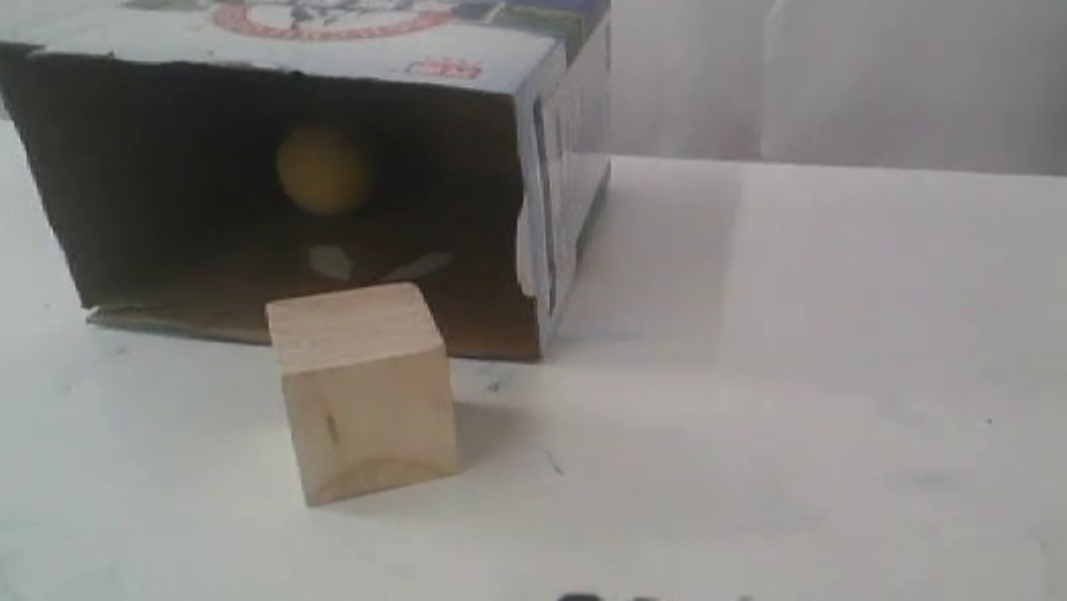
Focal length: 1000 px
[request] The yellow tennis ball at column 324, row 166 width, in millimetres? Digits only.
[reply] 54
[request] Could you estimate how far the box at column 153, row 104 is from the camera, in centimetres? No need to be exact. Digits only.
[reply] 52
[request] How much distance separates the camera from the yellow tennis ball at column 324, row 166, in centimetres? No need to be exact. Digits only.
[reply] 60
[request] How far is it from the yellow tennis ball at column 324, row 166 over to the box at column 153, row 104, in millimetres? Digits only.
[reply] 101
